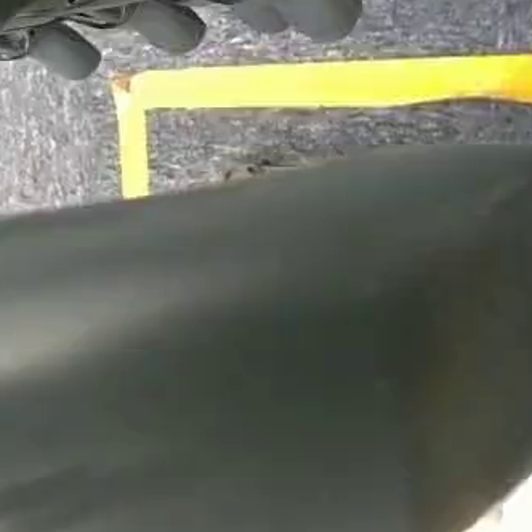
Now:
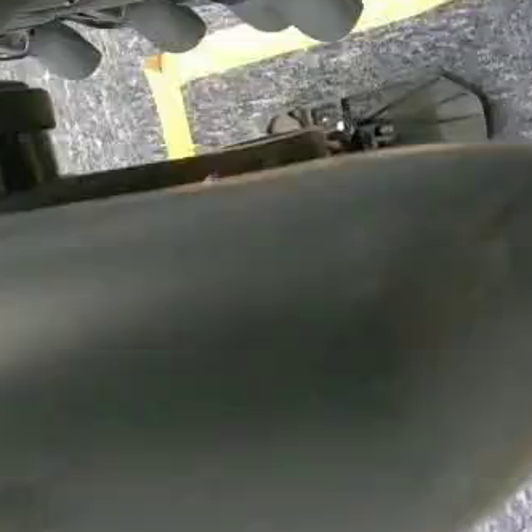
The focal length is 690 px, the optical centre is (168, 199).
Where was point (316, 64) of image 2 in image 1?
[284, 127]
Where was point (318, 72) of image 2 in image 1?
[284, 135]
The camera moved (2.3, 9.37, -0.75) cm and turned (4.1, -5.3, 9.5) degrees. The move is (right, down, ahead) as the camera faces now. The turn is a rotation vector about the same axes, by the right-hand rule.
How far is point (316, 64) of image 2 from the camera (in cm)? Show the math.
Same point in image 1: (284, 127)
Lens distortion: small
With the camera's turn undone = (284, 127) rotated by (-4.1, 5.3, -9.5) degrees = (340, 152)
Parallax in y = 152 - 64 = 88 px
Pixels from centre = 152 - 199 = -47 px
Depth = (focal length * move down - pixels from centre * move ahead) / parallax = (690 * 9.37 - (-47) * (-0.75)) / 88 = (6465.3 - 35.25) / 88 = 6430.05 / 88 = 73.1 cm
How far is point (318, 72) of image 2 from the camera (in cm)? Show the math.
Same point in image 1: (284, 135)
Lens distortion: small
With the camera's turn undone = (284, 135) rotated by (-4.1, 5.3, -9.5) degrees = (341, 160)
Parallax in y = 160 - 72 = 88 px
Pixels from centre = 160 - 199 = -39 px
Depth = (focal length * move down - pixels from centre * move ahead) / parallax = (690 * 9.37 - (-39) * (-0.75)) / 88 = (6465.3 - 29.25) / 88 = 6436.05 / 88 = 73.1 cm
